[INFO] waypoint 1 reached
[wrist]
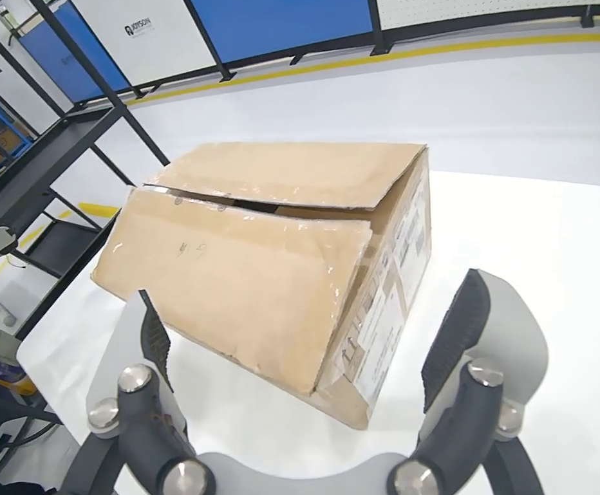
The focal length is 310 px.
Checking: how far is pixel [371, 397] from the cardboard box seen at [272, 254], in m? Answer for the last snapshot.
0.177 metres.
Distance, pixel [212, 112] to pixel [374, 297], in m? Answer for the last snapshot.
2.586 metres.
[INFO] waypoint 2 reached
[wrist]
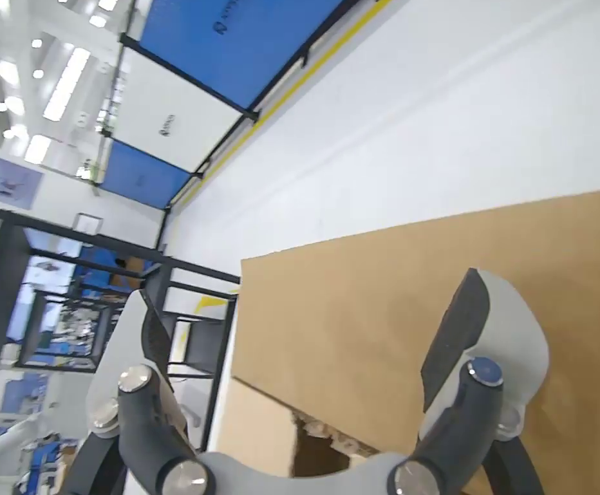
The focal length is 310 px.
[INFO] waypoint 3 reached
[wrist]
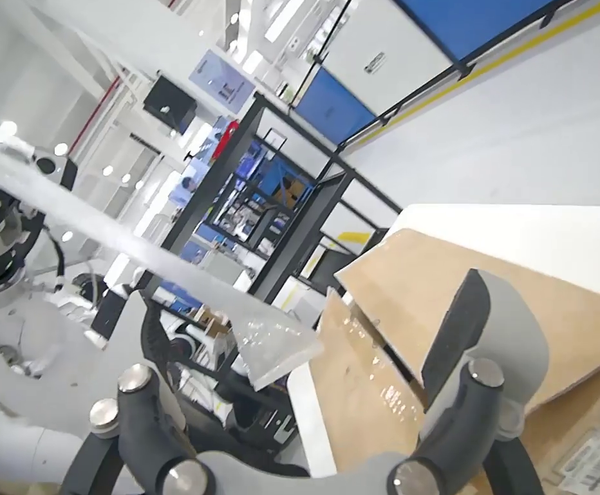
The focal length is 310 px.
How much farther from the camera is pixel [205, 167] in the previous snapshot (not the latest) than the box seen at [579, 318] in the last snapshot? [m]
3.270 metres.
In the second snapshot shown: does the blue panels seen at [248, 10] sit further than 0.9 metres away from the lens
Yes.
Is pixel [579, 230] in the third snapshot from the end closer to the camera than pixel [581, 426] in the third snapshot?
No.
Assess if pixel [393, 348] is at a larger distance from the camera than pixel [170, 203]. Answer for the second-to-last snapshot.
No.
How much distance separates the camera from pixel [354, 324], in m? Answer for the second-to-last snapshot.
0.169 metres.
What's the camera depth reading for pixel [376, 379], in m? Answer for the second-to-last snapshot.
0.153 metres.
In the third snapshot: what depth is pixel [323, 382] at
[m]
0.373 metres.
